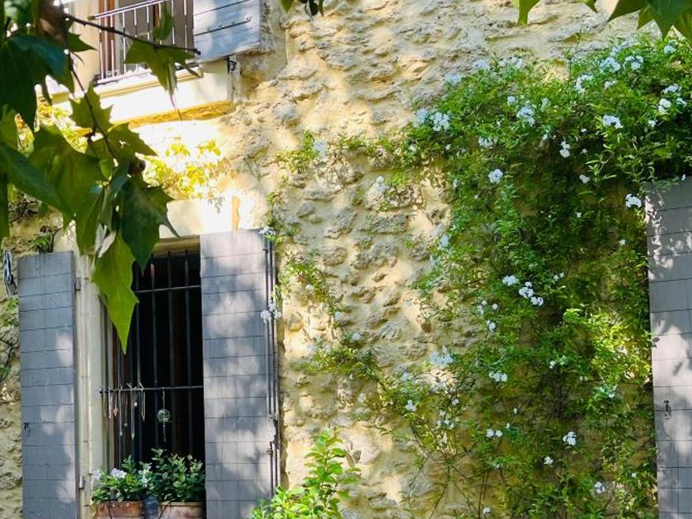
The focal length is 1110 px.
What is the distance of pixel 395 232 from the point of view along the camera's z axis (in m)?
5.67

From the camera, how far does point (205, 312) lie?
589 centimetres

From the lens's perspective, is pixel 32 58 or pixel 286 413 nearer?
pixel 32 58

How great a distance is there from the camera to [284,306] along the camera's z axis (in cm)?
586

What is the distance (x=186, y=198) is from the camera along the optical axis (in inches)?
243

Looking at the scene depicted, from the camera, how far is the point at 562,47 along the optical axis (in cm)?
543

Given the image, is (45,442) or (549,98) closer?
(549,98)

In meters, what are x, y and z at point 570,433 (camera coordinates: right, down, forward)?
(1.00, 0.78, 5.00)

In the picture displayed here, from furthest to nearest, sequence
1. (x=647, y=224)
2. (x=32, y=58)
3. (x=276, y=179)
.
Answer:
(x=276, y=179) > (x=647, y=224) > (x=32, y=58)

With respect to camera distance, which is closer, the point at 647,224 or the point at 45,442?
the point at 647,224

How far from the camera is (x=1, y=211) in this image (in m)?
1.07

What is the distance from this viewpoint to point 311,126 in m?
5.98

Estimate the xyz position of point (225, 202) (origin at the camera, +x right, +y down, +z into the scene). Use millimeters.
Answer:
(-656, -305, 6071)

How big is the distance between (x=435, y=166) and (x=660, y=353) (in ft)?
4.73

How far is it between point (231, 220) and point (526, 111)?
1741 mm

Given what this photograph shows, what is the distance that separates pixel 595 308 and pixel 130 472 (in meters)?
2.81

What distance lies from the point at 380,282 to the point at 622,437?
56.5 inches

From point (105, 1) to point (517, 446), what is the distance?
398 centimetres

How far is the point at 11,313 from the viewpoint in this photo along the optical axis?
22.1 feet

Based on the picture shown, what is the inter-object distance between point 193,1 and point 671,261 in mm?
3157

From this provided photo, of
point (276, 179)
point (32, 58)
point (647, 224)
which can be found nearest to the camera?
point (32, 58)

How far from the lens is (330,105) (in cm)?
596

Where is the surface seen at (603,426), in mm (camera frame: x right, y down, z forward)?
(1152, 750, 5007)
